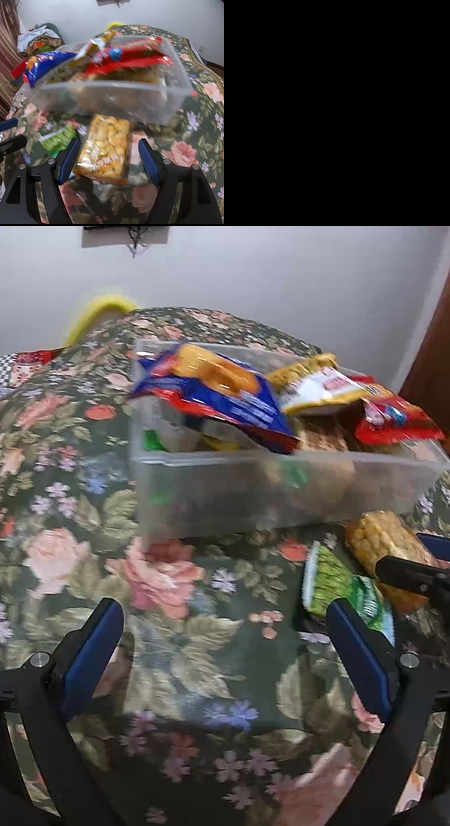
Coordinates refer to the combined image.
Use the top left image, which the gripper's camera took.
Judge whether the orange snack pack located at (106,150) lies more than 0.24 m away from the camera.
Answer: No
is the red bag located at (128,57) closer than 0.04 m to the camera
Answer: No
Is the blue biscuit bag located at (46,64) less than 0.08 m from the camera?
Answer: No
How far back from the lens is the green pack located at (58,139)?
Answer: Roughly 0.130 m
From the viewpoint of this shot, is the surface at (22,108) under 0.38 m away?
Answer: Yes
Quick one: depth of the surface at (146,34)?
Answer: Roughly 0.450 m
what's the real distance the red bag located at (128,57) to the orange snack pack located at (106,150)
Answer: Roughly 0.095 m
